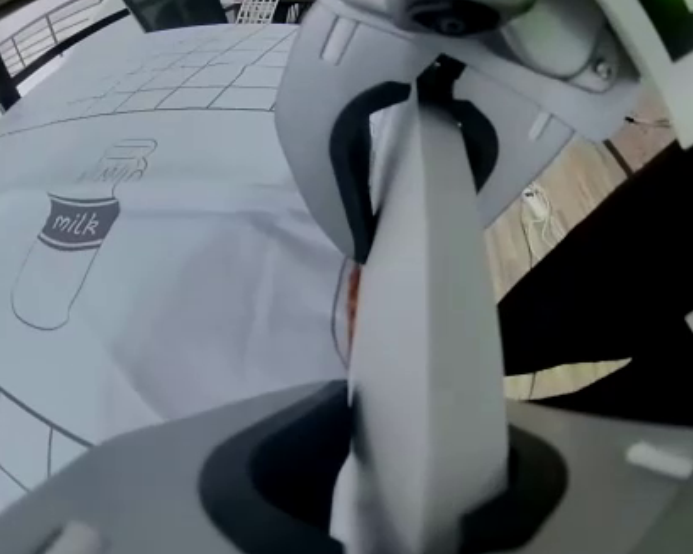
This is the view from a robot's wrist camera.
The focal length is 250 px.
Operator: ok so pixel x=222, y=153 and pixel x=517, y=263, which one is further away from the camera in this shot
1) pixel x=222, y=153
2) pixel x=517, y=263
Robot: 2
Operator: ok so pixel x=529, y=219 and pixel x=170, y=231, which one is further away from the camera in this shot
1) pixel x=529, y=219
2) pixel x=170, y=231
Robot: 1
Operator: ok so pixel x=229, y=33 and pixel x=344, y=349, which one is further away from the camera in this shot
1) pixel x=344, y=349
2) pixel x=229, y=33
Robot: 2
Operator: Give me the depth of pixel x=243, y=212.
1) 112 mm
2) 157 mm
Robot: 2
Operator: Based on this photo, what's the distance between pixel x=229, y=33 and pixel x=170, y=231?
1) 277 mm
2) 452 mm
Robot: 2
